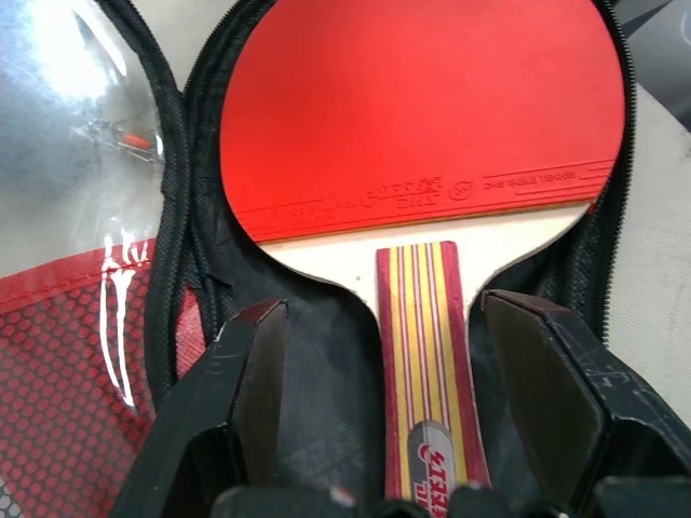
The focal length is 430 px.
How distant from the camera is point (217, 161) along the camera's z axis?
162 millimetres

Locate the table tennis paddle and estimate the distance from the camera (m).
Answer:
(421, 118), 0.143 m

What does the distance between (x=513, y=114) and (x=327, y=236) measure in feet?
0.234

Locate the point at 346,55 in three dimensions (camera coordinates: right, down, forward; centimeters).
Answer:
(0.0, -7.8, 16.0)

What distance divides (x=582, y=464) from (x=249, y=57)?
172 mm

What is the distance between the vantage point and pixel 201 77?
17.3cm

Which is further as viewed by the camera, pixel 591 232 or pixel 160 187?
pixel 160 187

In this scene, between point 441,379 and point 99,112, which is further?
point 99,112

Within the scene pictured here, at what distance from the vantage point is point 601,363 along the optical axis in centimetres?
6.9

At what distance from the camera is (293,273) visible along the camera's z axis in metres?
0.141

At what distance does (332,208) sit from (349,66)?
0.058 m

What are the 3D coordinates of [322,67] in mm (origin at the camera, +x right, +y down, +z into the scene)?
(-9, -74, 160)

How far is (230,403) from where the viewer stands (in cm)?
6.3

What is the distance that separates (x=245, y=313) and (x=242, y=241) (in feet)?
0.184

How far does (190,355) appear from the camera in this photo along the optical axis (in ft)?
0.434

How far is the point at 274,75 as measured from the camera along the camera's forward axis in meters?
0.164

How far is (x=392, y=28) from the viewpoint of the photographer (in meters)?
0.159
